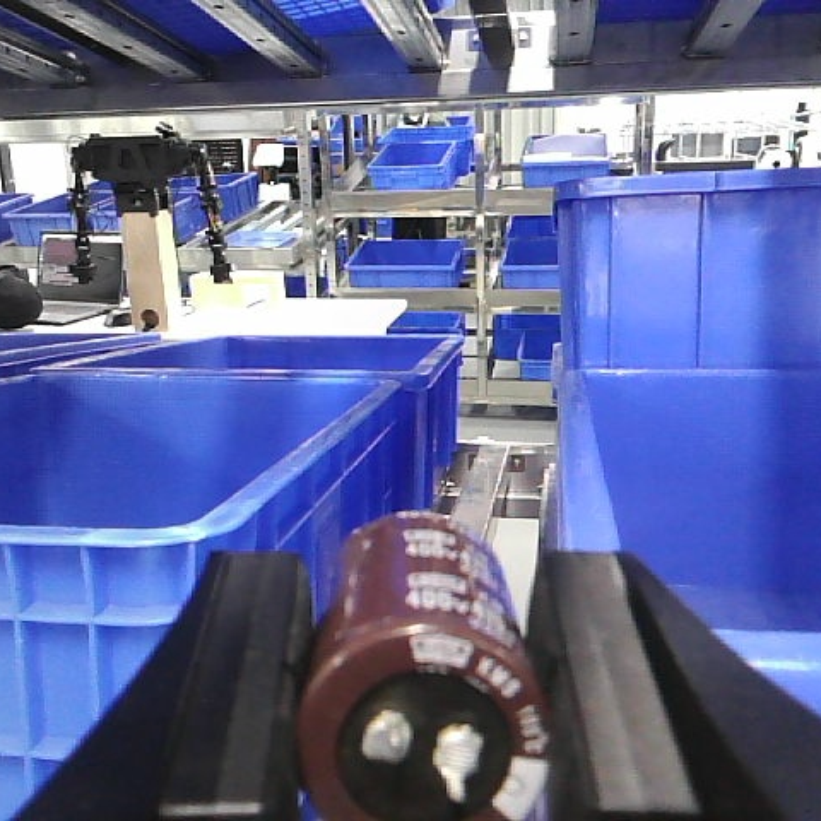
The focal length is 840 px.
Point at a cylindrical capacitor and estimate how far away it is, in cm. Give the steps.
Location: (419, 685)
Edge pixels: (308, 666), (531, 666)
Apparent size = 531 − 308 = 223 px
True size ≈ 2.5 cm
Depth = focal length × true size ÷ apparent size = 840 × 2.5 ÷ 223 = 9.4 cm
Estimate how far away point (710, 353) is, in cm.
61.7
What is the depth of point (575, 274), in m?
0.638
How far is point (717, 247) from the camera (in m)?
0.606
